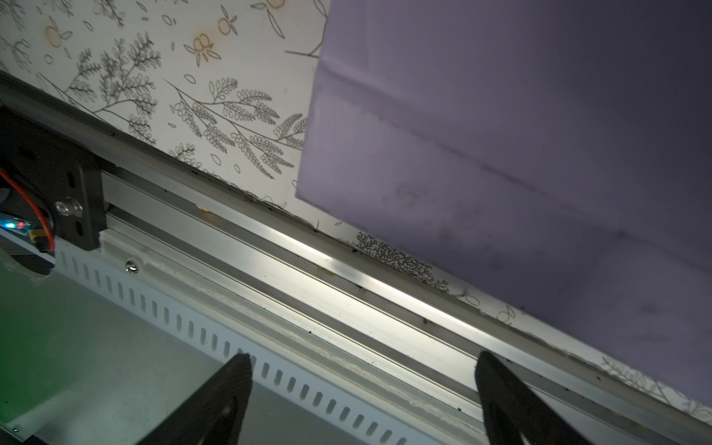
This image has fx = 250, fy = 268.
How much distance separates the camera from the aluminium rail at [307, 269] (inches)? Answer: From the viewpoint of this photo, the aluminium rail at [307, 269] is 5.9 inches away.
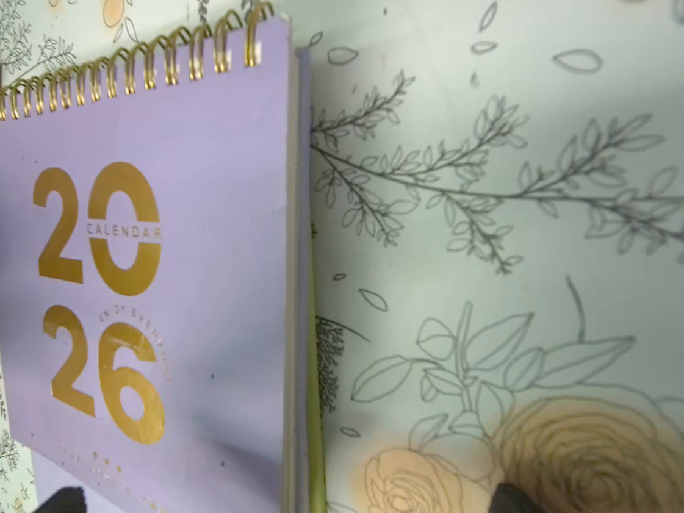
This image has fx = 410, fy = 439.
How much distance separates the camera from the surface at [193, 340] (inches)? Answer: From the viewpoint of this photo, the surface at [193, 340] is 4.1 inches away.
